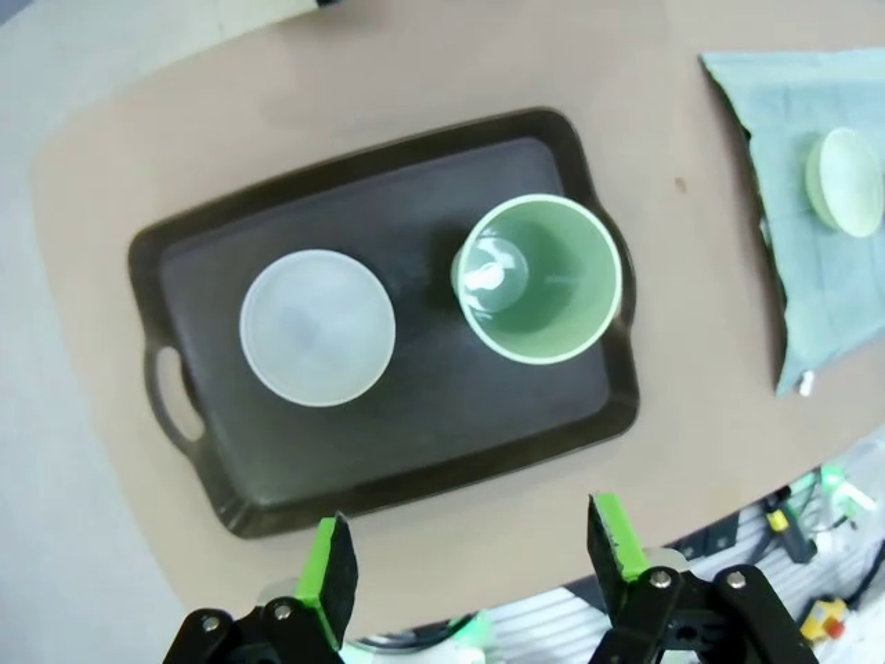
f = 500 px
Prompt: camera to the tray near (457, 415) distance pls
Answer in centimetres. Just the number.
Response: 43.5

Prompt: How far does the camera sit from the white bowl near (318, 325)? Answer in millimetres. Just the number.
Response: 388

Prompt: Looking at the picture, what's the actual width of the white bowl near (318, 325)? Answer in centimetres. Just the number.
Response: 12.2

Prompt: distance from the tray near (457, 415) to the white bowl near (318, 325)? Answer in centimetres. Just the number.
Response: 14.3

